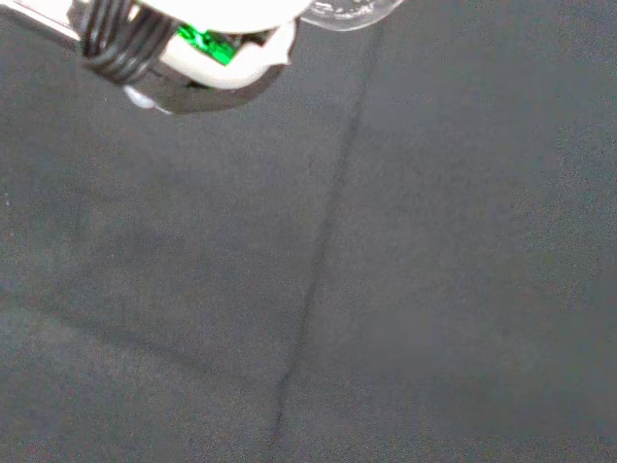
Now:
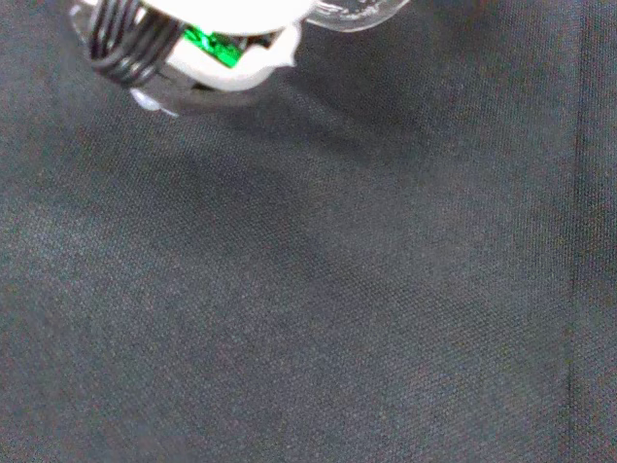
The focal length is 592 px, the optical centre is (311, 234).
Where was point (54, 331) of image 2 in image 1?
[48, 376]
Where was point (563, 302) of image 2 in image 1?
[284, 376]
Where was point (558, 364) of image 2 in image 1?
[275, 405]
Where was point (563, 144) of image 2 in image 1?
[301, 300]
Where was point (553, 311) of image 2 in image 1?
[279, 381]
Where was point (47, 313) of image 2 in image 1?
[45, 367]
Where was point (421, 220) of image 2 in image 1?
[227, 333]
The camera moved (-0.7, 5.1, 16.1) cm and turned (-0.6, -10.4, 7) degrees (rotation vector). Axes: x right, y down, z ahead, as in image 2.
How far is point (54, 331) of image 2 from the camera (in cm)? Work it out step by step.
Same point in image 1: (48, 376)
Lens distortion: small
Without the rotation = (48, 376) rotated by (0.6, 10.4, -7) degrees = (186, 384)
Parallax in x = 186 - 54 = 132 px
Pixels from centre = 186 - 311 = -125 px
Depth = (focal length × move right - pixels from centre × move ahead) / parallax = (592 × (-0.7) - (-125) × 16.1) / 132 = (-414.4 - (-2012.5)) / 132 = 1598.1 / 132 = 12.1 cm
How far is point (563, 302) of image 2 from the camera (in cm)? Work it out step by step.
Same point in image 1: (284, 376)
Lens distortion: small
Without the rotation = (284, 376) rotated by (0.6, 10.4, -7) degrees = (409, 367)
Parallax in x = 409 - 563 = -154 px
Pixels from centre = 409 - 311 = 98 px
Depth = (focal length × move right - pixels from centre × move ahead) / parallax = (592 × (-0.7) - 98 × 16.1) / (-154) = (-414.4 - 1577.8) / (-154) = -1992.2 / (-154) = 12.9 cm
